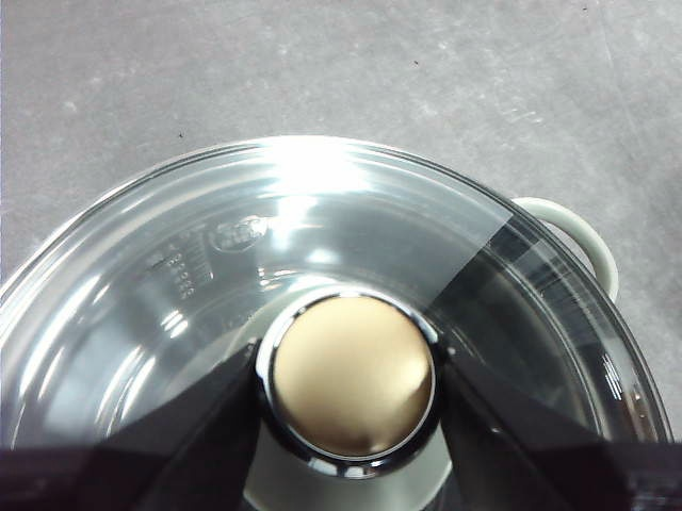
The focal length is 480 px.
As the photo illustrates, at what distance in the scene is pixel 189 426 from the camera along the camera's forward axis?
0.085 metres

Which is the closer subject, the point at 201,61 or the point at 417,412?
the point at 417,412

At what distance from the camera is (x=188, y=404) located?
0.093m

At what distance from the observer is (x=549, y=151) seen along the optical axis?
0.420 metres

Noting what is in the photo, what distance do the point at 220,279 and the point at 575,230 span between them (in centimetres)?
17.2

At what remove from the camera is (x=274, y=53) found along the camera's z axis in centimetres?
43.8

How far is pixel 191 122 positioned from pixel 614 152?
0.361 m

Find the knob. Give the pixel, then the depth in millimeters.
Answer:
[352,373], 108 millimeters

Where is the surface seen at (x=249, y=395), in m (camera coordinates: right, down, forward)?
(-0.022, 0.031, 0.107)

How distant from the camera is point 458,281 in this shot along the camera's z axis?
0.228 m

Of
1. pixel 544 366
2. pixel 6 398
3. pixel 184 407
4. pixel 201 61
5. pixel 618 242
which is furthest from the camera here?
pixel 201 61

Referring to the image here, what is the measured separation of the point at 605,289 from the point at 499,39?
0.356 meters

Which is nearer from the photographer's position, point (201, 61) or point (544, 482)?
point (544, 482)

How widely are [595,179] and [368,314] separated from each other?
0.365 meters

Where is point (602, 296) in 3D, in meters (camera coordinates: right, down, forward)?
(0.103, 0.016, 0.197)

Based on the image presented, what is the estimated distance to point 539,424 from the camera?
8.5cm

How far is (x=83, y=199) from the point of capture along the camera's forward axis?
344 millimetres

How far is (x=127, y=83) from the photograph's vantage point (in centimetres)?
39.9
